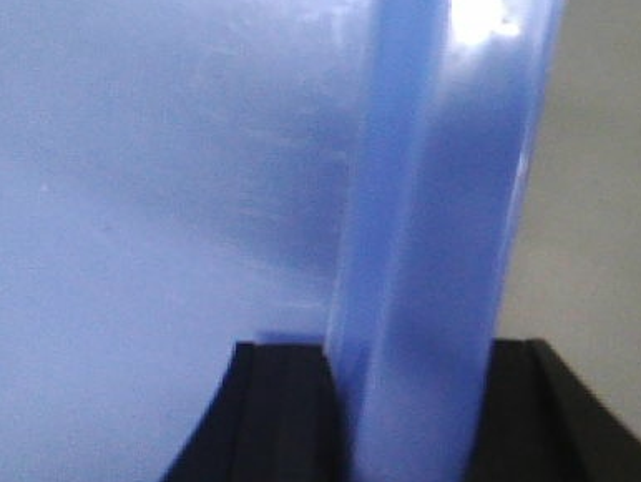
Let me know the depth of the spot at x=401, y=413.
9.1cm.
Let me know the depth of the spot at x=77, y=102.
13.5cm.
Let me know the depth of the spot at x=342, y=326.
13.8cm.
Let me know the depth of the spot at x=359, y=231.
14.0cm.
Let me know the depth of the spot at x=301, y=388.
9.8cm.
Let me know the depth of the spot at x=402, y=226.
9.4cm.
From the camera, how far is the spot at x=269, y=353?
10.6cm.
